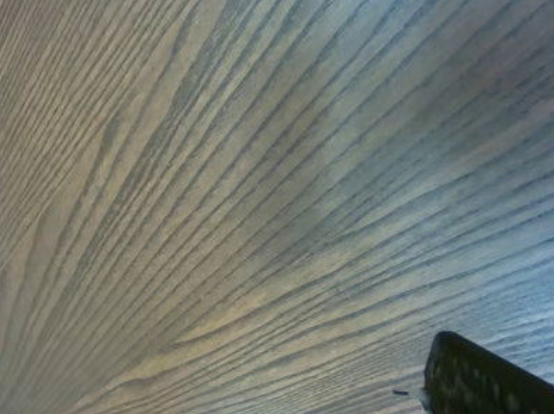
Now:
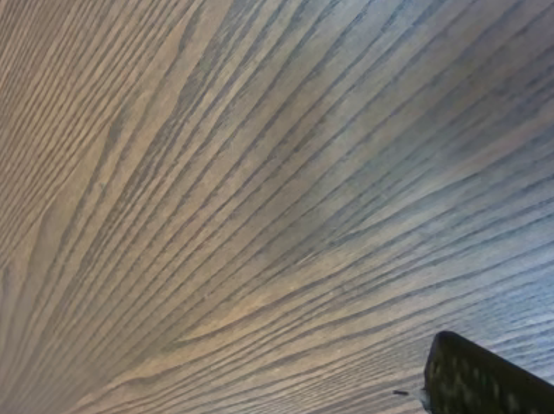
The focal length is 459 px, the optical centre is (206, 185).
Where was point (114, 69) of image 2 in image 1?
[109, 71]
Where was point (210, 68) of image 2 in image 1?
[203, 70]
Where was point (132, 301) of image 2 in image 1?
[129, 302]
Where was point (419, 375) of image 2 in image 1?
[415, 375]
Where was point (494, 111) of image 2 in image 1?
[485, 112]
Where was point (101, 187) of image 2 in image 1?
[97, 189]
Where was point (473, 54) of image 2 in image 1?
[463, 55]
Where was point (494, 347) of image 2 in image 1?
[488, 346]
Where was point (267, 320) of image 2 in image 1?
[263, 321]
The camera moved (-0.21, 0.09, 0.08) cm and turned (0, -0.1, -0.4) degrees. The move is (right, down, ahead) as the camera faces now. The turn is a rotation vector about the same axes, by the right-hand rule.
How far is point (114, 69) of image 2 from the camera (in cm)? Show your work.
Match in image 1: (109, 71)
Lens distortion: small
Corrected for the turn = (109, 71) rotated by (0, 0.1, 0.4) degrees = (111, 70)
Parallax in x = 111 − 114 = -3 px, too small to triangulate
Depth ≈ 23.8 cm
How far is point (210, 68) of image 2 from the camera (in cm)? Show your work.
Match in image 1: (203, 70)
Lens distortion: small
Corrected for the turn = (203, 70) rotated by (0, 0.1, 0.4) degrees = (205, 70)
Parallax in x = 205 − 210 = -5 px, too small to triangulate
Depth ≈ 21.0 cm
